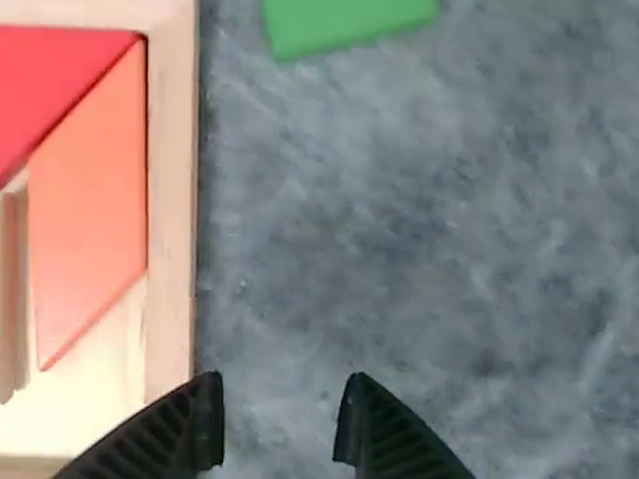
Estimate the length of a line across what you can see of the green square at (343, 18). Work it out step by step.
True size ≈ 3.6 cm
Edges: (265, 18), (433, 18)
Size in the image = 433 - 265 = 168 px
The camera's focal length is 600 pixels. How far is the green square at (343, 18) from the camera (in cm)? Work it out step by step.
Distance from the camera = focal length · true size / size in the image = 600 · 3.6 / 168 = 12.9 cm
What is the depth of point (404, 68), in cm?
13.9
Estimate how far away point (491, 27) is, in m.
0.138
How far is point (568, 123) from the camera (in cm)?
14.1
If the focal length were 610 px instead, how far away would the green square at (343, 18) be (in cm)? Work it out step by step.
Distance from the camera = focal length · true size / size in the image = 610 · 3.6 / 168 = 13.1 cm
